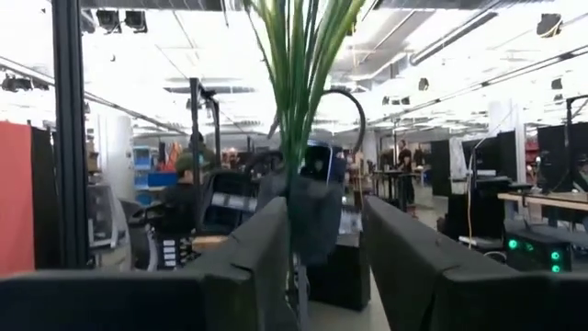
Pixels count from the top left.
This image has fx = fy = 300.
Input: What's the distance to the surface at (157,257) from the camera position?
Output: 1.88 m.
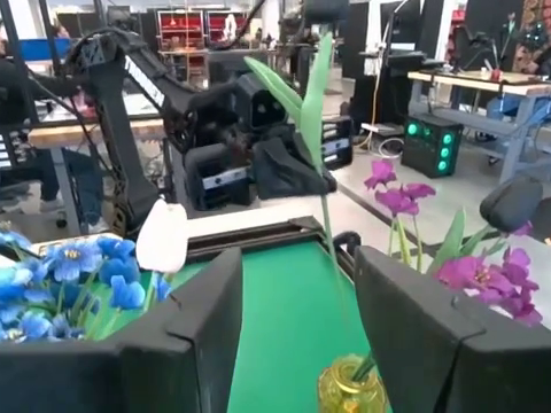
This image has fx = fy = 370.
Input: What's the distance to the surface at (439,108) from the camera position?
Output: 3.57 m.
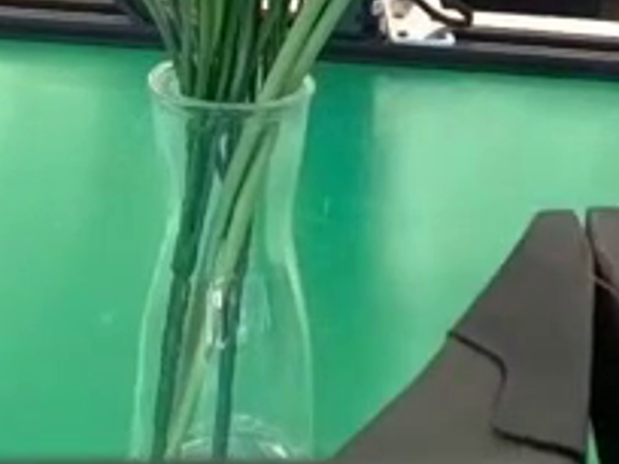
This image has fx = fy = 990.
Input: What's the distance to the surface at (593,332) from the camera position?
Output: 0.08 m.
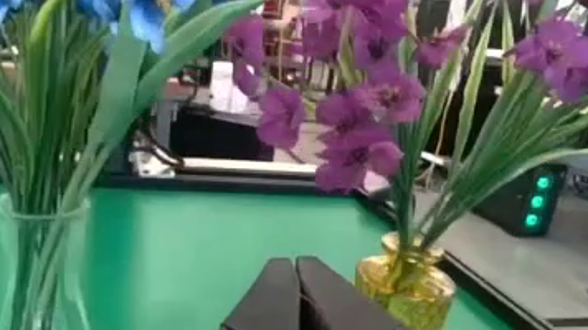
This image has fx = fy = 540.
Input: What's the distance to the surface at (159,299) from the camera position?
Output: 0.45 m.
